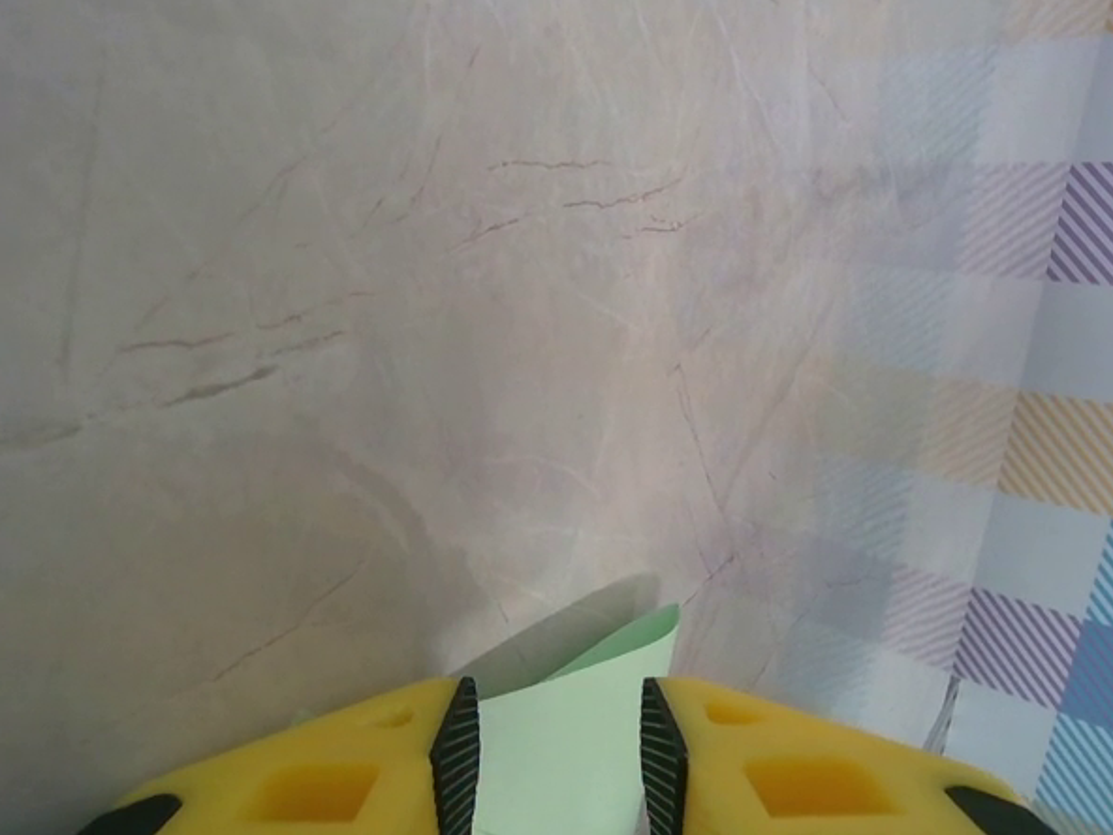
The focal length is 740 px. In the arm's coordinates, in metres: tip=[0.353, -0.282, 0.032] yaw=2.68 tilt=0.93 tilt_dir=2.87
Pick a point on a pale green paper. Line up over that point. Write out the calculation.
Pale green paper: pixel (559, 775)
Spot straight below the gripper: (474, 673)
Error right in the image ≈ 0.018 m
Error up in the image ≈ -0.029 m
Image right, in the arm's axes = (cos(yaw), sin(yaw)) = (cos(2.68), sin(2.68)) = (-0.895, 0.445)
Image up, in the arm's axes = (-sin(yaw), cos(yaw)) = (-0.445, -0.895)
Move = error right × image right + error up × image up = 0.018 × (-0.895, 0.445) + (-0.029) × (-0.445, -0.895) = (-0.003, 0.034) m
Goal = tip + move = (0.353, -0.282) + (-0.003, 0.034) = (0.350, -0.248) m
Distance to move = √((-0.003)² + 0.034²) = 0.034 m
Lined up to begin with (within 0.02 m)? 0.034 ≥ 0.02, so no
